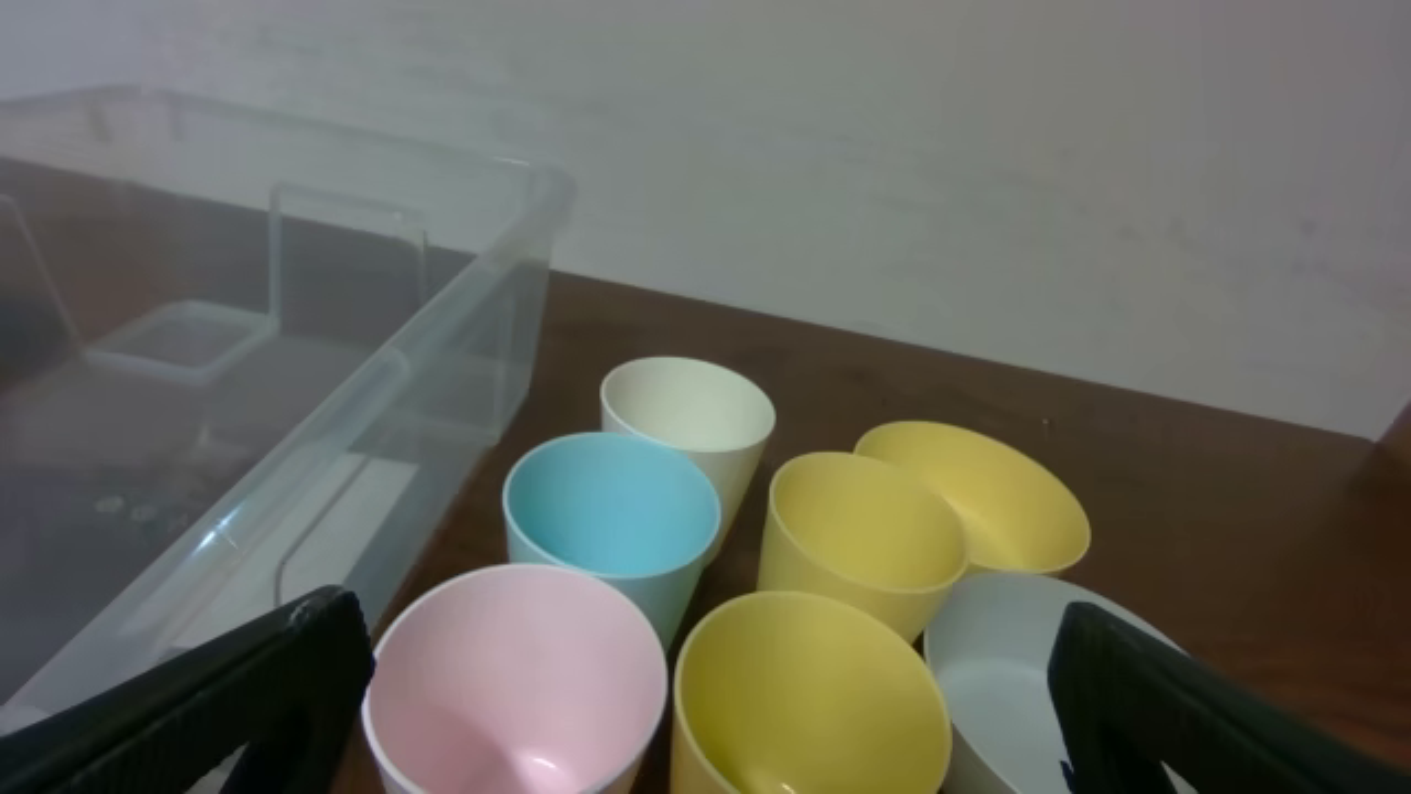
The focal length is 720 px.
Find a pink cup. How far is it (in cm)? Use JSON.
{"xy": [516, 691], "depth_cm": 23.6}
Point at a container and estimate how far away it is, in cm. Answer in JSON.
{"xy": [276, 272], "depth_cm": 43.8}
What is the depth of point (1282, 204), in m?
0.523
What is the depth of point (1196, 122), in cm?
50.4
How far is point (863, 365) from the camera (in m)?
0.566
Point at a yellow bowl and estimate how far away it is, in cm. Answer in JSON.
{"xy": [865, 537], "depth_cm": 31.1}
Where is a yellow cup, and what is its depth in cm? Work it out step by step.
Position in the image: (1017, 506)
Edge pixels: (913, 421), (1062, 569)
Size in the image = sqrt((1062 - 913)^2 + (569 - 421)^2) = 210 px
True size: about 10.7 cm
Distance from the camera = focal length * true size / size in the image = 720 * 10.7 / 210 = 36.7 cm
